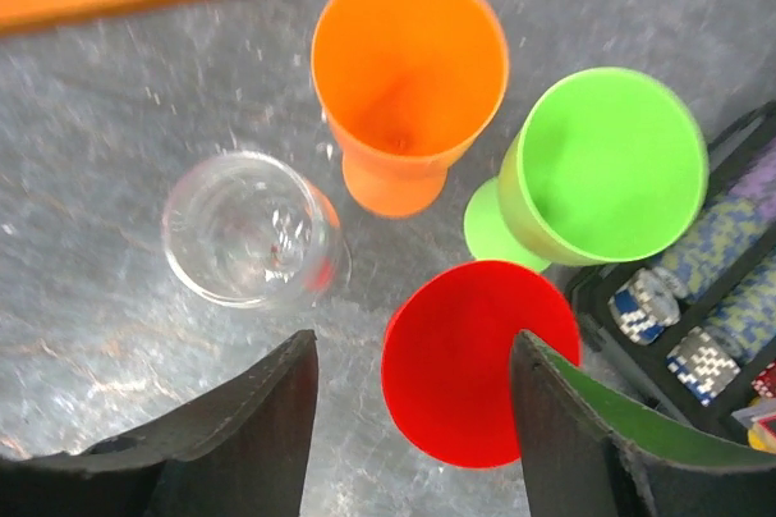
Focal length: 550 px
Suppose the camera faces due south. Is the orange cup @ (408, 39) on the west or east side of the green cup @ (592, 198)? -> east
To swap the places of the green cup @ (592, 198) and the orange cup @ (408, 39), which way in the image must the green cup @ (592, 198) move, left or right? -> left
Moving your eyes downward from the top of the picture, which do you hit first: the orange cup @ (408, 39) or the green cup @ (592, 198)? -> the orange cup
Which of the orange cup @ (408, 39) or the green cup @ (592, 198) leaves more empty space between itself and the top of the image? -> the green cup
